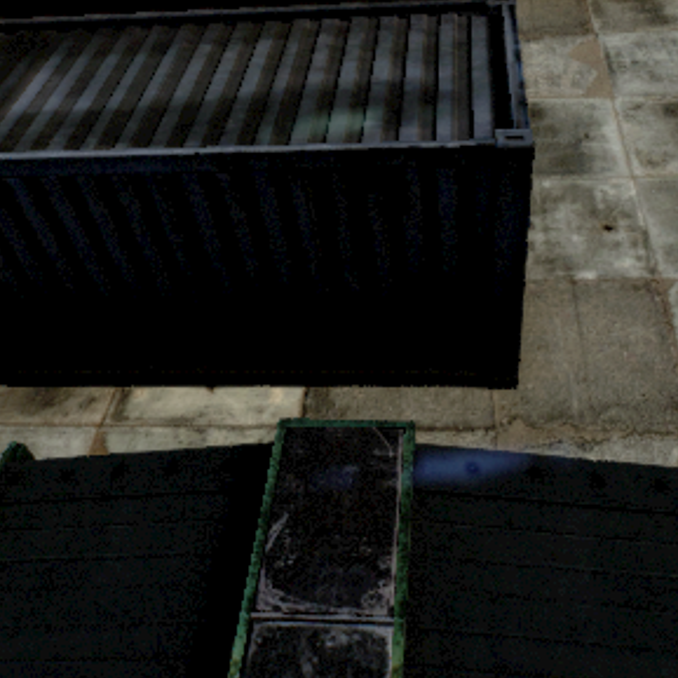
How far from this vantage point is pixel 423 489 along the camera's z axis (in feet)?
9.80

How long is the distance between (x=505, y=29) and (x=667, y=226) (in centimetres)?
372

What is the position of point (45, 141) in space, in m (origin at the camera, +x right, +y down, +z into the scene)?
(-2.49, -1.72, 6.50)

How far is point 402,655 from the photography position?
245 centimetres

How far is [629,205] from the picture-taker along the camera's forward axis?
9243 mm

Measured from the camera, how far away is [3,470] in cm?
356

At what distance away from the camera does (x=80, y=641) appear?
114 inches

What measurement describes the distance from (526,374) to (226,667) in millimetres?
5689

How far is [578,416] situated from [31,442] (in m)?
5.57

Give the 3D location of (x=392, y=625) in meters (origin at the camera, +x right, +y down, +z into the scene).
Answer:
(0.19, 0.91, 2.52)

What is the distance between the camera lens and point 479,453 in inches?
122

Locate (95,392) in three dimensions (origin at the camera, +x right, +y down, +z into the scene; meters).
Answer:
(-2.60, 0.53, 8.42)

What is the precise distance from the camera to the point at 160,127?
640cm

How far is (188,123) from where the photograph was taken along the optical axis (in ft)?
21.1

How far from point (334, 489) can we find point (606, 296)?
6.36 meters

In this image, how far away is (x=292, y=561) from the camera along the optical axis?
271 centimetres
